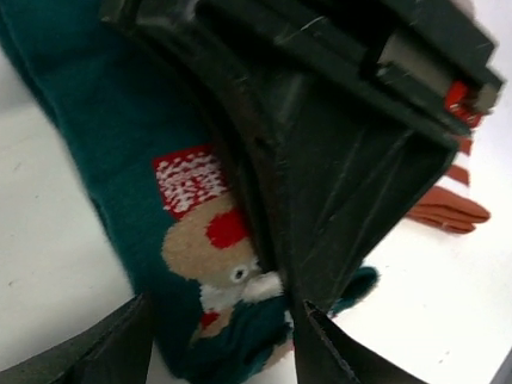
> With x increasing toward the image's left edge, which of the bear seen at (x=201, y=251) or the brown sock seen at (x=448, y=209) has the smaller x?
The brown sock.
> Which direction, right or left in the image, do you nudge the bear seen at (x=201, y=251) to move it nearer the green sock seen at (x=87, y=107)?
Left.
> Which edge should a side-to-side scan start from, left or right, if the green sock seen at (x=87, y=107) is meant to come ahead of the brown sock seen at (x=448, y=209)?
Left.
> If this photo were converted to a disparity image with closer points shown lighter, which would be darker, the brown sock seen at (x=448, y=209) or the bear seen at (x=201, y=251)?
The brown sock.
